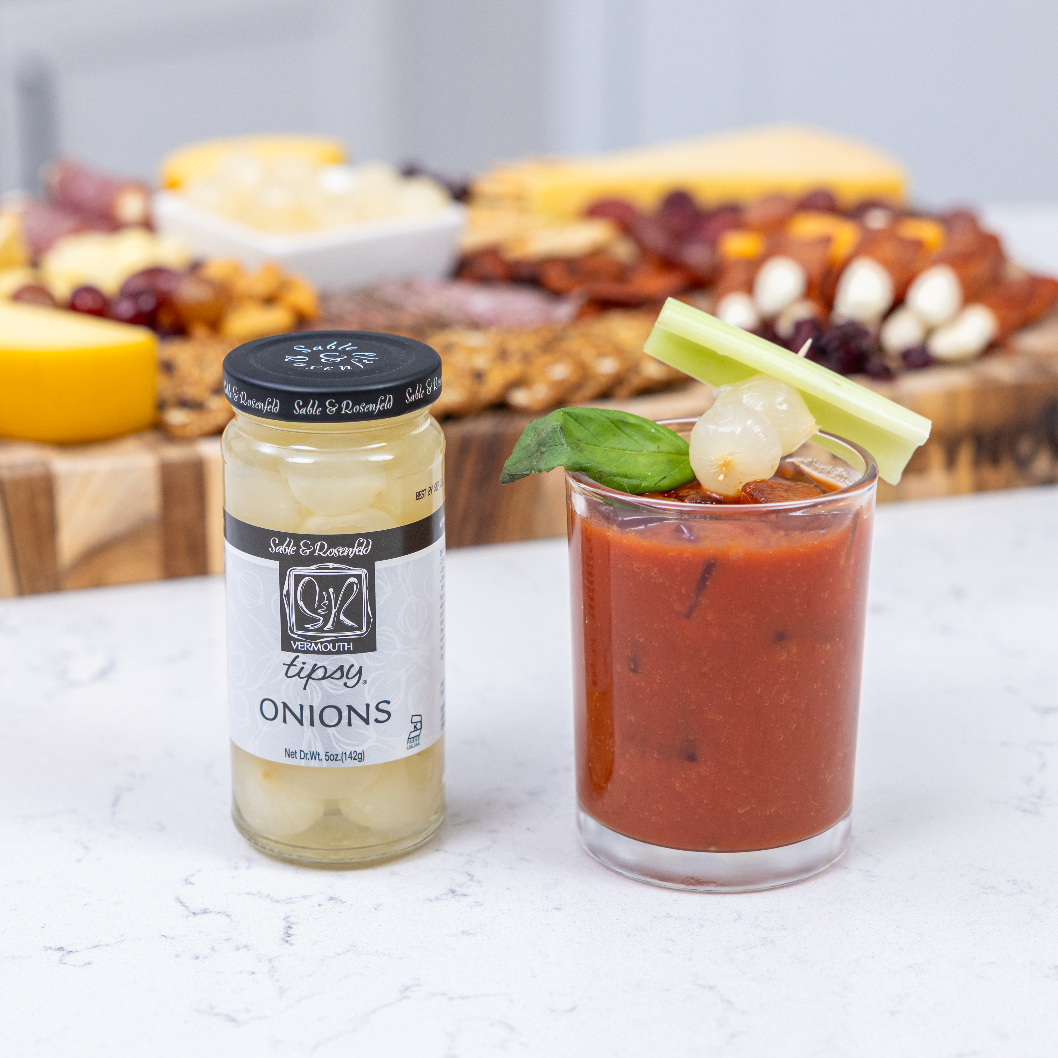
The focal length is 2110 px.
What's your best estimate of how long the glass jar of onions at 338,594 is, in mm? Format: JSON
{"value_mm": 128}

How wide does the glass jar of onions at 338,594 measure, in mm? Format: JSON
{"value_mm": 52}

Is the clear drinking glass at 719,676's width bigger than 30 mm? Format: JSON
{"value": true}

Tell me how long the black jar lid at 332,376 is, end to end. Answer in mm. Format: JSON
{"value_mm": 51}

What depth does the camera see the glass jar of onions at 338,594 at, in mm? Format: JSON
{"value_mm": 502}

